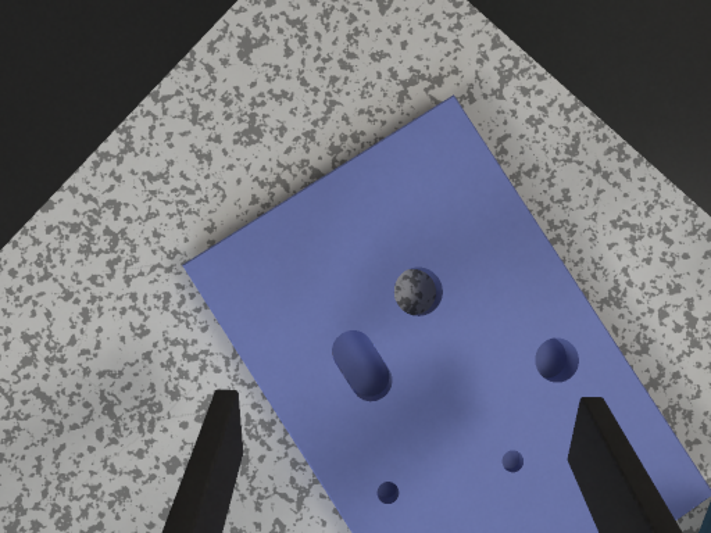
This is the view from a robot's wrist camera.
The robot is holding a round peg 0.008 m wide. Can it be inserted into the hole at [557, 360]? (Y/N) Y
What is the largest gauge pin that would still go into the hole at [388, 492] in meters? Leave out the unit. 0.005
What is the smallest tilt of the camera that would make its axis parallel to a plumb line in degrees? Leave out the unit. 4
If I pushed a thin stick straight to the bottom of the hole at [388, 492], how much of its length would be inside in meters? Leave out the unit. 0.005
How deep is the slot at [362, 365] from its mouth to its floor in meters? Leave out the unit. 0.008
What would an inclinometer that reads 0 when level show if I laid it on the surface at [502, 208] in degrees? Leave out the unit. 0
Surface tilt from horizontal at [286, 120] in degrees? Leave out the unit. 0
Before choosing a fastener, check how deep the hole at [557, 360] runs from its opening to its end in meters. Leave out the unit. 0.008
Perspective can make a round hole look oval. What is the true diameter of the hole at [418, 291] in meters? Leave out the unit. 0.012
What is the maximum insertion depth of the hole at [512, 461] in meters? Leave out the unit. 0.003
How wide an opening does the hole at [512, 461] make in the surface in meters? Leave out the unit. 0.005
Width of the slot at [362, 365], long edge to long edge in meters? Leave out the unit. 0.010
